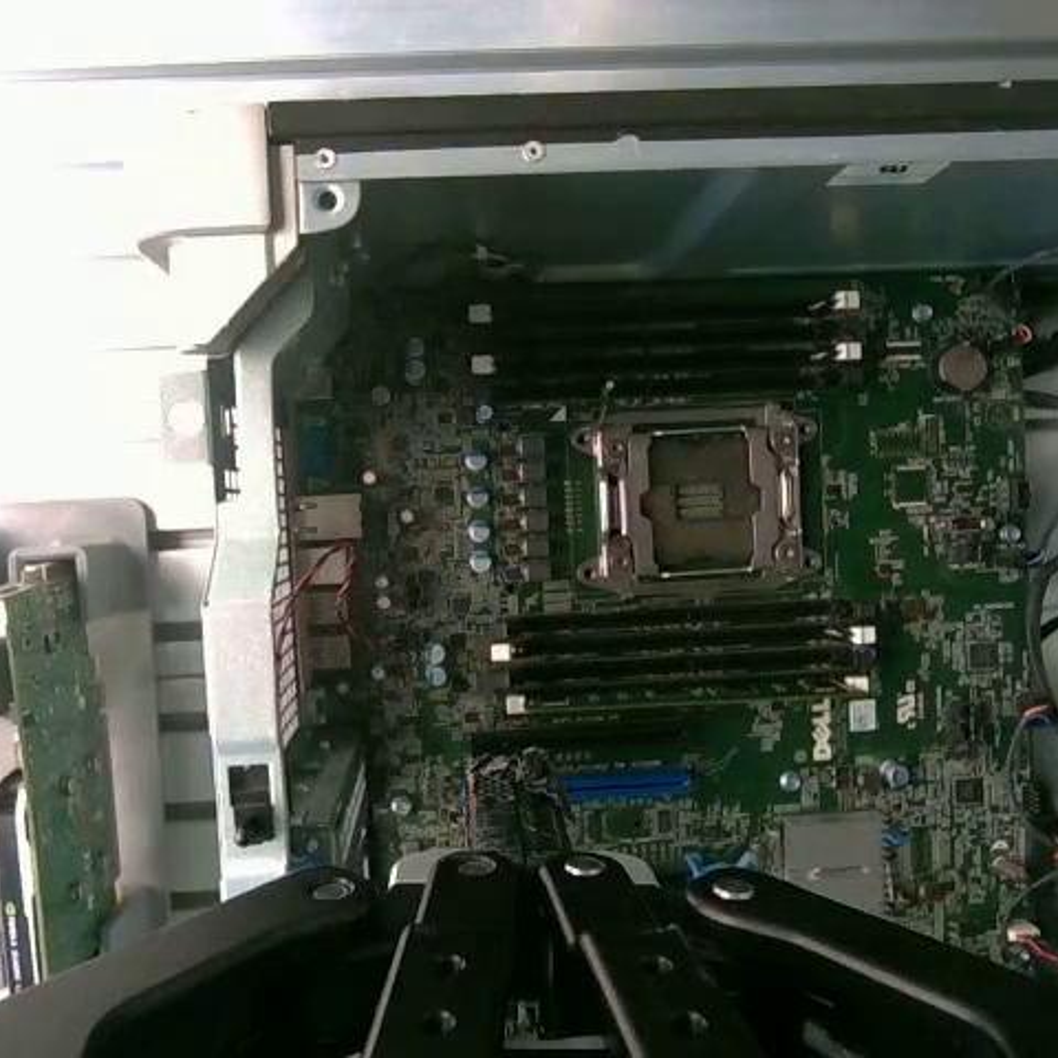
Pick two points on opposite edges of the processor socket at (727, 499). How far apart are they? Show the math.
Actual size ~ 8.4 cm
Edges: (597, 506), (799, 496)
Apparent size = sqrt((799 - 597)**2 + (506 - 496)**2) = 202 px
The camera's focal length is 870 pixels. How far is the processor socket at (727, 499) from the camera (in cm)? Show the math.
Depth = focal length * actual size / apparent size = 870 * 8.4 / 202 = 36.2 cm
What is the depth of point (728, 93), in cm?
21.0
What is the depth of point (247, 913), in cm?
9.5
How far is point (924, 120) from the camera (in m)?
0.210
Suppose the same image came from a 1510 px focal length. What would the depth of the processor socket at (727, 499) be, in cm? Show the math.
Depth = focal length * actual size / apparent size = 1510 * 8.4 / 202 = 62.8 cm
